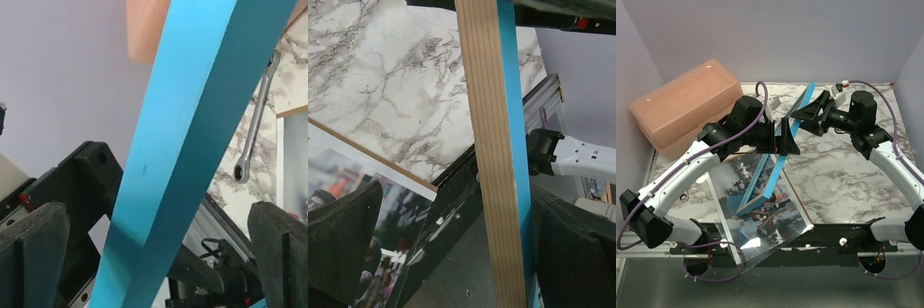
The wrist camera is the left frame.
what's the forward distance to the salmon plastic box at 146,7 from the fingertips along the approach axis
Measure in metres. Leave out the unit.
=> 0.419
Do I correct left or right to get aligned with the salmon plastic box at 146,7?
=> left
